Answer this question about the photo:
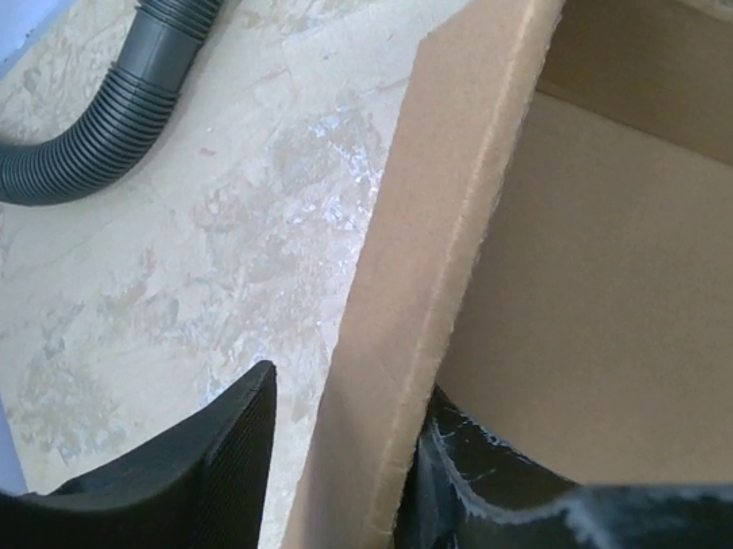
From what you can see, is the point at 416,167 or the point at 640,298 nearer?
the point at 416,167

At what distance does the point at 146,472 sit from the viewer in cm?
8.0

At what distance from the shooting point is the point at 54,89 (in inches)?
18.43

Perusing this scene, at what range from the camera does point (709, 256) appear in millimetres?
185

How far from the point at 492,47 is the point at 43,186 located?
1.346ft

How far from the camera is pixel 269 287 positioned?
370mm

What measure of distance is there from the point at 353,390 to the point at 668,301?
11.6 centimetres

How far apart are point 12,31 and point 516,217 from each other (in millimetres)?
515

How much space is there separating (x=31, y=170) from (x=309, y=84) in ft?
0.707

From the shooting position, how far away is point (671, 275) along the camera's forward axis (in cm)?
18.4

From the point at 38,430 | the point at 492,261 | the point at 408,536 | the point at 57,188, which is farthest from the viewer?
the point at 38,430

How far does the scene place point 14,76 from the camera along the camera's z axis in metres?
0.494

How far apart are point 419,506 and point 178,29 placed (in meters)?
0.356

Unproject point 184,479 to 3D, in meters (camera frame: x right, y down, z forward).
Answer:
(-0.024, 0.027, 0.077)

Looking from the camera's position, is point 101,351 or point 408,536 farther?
point 101,351

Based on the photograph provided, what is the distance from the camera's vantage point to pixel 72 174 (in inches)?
16.02

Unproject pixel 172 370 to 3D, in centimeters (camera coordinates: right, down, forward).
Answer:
(-13.5, 6.7, 40.3)

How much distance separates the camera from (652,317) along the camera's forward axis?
184mm

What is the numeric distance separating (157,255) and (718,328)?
348 mm

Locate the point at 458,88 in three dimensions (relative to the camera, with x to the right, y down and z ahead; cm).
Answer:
(1.7, -3.5, 10.9)

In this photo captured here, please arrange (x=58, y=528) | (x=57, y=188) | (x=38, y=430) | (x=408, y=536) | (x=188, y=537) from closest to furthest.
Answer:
(x=58, y=528) < (x=188, y=537) < (x=408, y=536) < (x=57, y=188) < (x=38, y=430)

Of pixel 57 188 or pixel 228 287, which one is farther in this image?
pixel 57 188

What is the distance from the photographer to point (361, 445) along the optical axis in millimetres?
114
